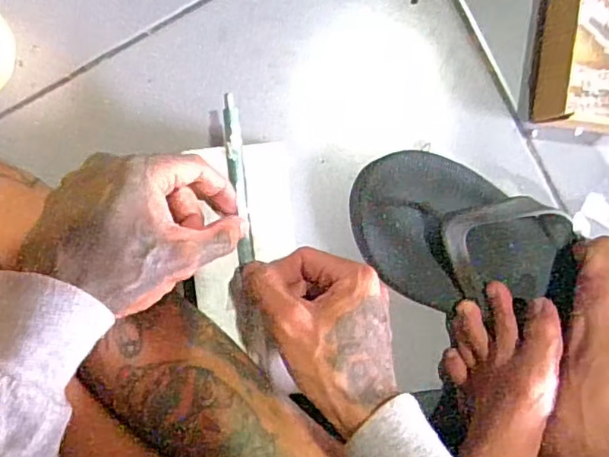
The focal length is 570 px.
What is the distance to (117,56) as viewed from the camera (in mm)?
420

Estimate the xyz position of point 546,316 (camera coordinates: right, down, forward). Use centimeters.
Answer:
(17.8, 6.5, 42.1)

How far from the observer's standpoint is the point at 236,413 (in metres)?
0.354

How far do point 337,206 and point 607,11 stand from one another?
26.2 centimetres

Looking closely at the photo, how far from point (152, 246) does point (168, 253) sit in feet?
0.034

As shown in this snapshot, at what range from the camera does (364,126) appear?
44.3 centimetres

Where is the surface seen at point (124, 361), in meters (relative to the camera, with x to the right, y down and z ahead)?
(-0.106, 0.079, 0.338)

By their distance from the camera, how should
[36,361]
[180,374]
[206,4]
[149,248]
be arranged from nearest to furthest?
1. [36,361]
2. [149,248]
3. [180,374]
4. [206,4]

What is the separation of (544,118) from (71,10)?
1.165 feet

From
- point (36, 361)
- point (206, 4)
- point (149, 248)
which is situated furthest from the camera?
point (206, 4)

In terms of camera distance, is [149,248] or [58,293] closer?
[58,293]

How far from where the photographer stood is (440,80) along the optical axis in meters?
0.447

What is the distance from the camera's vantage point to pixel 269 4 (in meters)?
0.424

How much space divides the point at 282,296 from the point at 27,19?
0.275 metres

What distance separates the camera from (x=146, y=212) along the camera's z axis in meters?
0.316

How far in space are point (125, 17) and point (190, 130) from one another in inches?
3.67

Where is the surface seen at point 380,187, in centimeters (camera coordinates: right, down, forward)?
(5.9, -3.2, 44.0)

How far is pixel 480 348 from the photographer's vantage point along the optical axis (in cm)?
43.8

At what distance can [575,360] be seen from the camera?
417 mm

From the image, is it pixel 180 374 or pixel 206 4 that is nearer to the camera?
pixel 180 374

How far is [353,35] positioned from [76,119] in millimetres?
214

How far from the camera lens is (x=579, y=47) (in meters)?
0.451

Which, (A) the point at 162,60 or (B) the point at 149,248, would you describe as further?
(A) the point at 162,60
